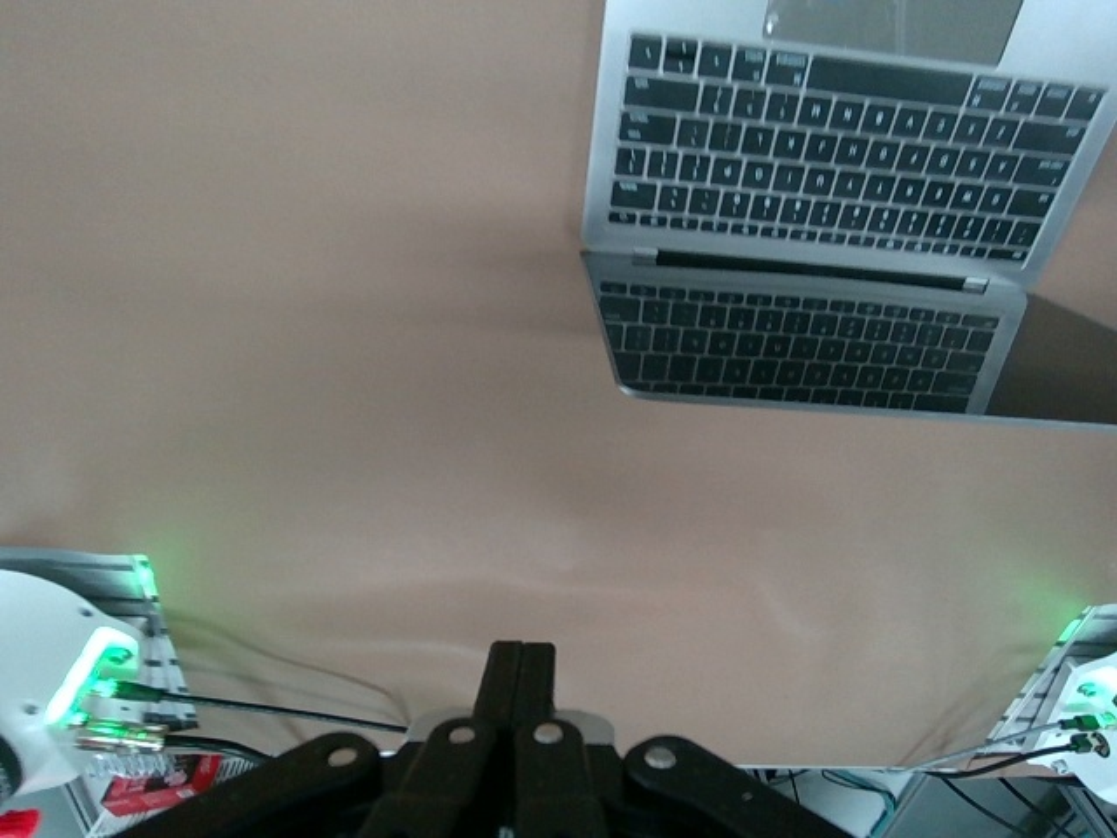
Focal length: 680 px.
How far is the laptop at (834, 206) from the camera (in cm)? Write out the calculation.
Actual size: about 30.2 cm
Opposite edges: (585, 206), (1074, 206)
Size in the image = 1074 - 585 = 489 px
Distance from the camera = focal length * actual size / size in the image = 680 * 30.2 / 489 = 42.0 cm
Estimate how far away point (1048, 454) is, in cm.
51.8
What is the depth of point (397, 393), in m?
0.462
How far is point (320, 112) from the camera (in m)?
0.369
